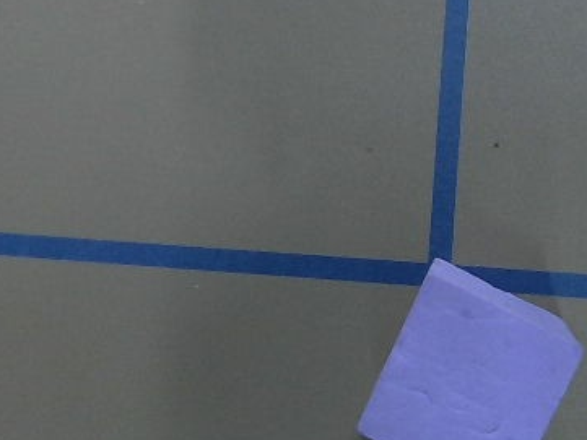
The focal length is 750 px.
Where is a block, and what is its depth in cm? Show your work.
Pixel: (480, 366)
Edges: (395, 345), (548, 421)
Size in pixels = sqrt((548 - 395)^2 + (421 - 345)^2) = 171 px
True size: about 5.8 cm
Distance from the camera = focal length * true size / size in pixels = 750 * 5.8 / 171 = 25.4 cm
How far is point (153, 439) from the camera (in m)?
0.324
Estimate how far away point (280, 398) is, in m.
0.321
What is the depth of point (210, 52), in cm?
33.3
